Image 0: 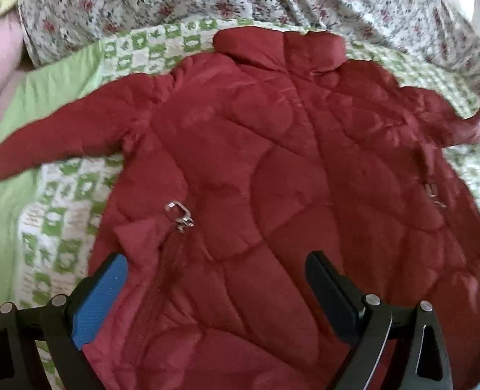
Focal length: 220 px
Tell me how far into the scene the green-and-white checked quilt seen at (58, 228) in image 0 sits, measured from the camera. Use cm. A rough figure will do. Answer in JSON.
{"answer_cm": 20}
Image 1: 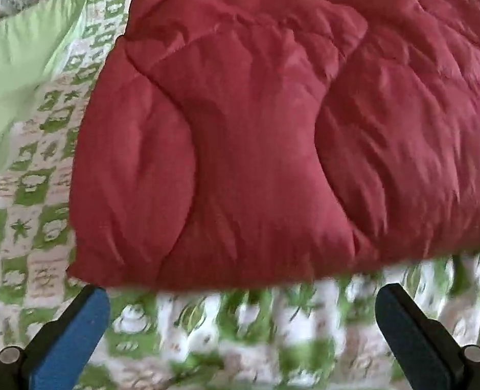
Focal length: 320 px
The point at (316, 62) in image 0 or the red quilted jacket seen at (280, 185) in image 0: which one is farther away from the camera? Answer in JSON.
{"answer": "point at (316, 62) in image 0"}
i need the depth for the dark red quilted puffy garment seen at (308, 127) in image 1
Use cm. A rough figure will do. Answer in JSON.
{"answer_cm": 15}
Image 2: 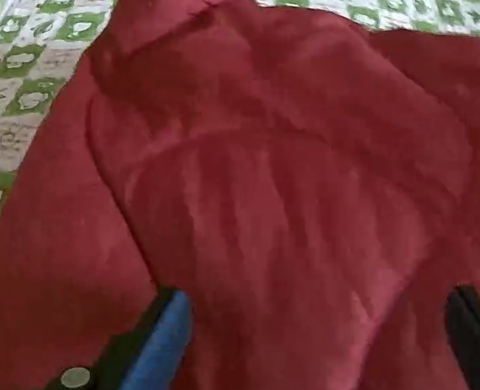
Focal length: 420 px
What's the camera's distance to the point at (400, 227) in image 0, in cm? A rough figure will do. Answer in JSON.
{"answer_cm": 18}
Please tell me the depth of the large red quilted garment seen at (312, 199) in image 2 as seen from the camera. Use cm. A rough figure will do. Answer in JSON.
{"answer_cm": 15}
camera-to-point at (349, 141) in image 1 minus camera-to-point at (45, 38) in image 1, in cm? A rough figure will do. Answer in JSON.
{"answer_cm": -30}
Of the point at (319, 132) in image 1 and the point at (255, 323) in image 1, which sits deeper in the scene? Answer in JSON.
{"answer": "point at (255, 323) in image 1"}
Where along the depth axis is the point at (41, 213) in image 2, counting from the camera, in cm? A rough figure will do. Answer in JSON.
{"answer_cm": 15}
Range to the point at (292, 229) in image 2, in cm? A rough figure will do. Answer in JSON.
{"answer_cm": 15}
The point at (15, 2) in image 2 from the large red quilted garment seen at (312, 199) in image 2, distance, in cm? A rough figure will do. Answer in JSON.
{"answer_cm": 39}
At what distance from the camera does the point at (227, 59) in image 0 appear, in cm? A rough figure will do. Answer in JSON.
{"answer_cm": 32}
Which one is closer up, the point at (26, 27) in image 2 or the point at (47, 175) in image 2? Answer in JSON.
{"answer": "point at (47, 175) in image 2"}
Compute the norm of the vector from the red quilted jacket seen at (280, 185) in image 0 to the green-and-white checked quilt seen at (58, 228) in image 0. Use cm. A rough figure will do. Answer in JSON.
{"answer_cm": 27}
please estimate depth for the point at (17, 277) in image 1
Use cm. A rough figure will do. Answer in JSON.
{"answer_cm": 21}
